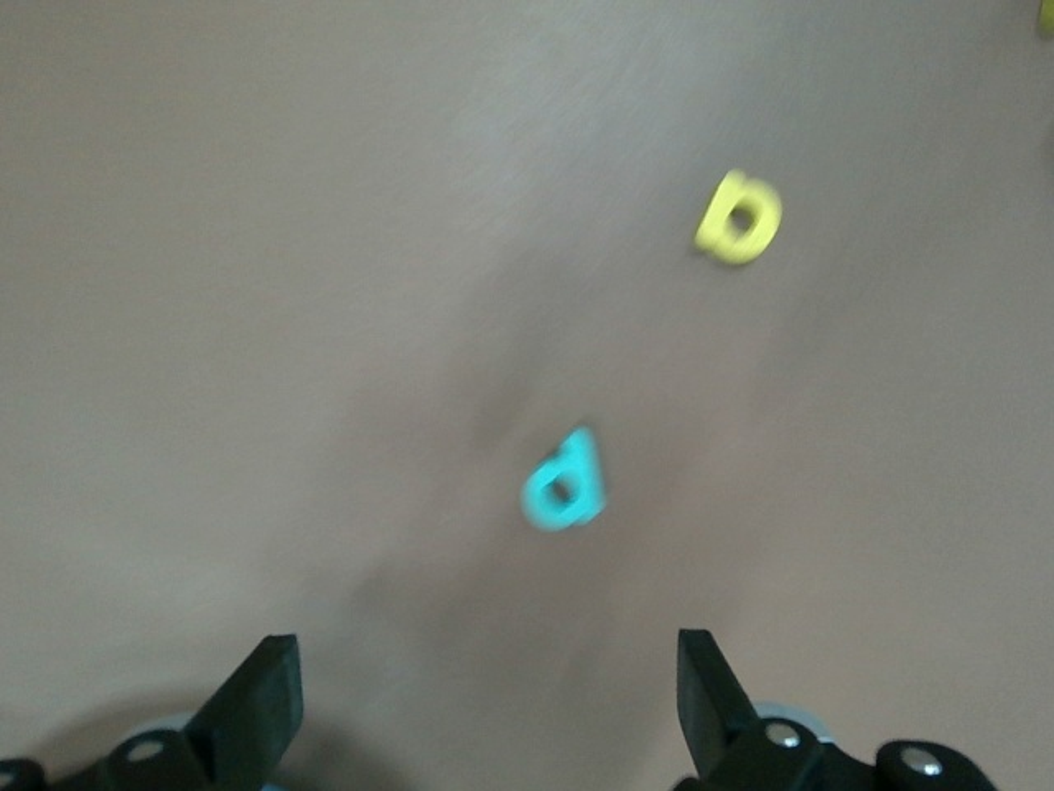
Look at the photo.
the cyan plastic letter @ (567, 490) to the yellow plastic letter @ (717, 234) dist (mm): 103
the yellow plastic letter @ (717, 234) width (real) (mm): 25
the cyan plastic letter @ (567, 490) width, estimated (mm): 33
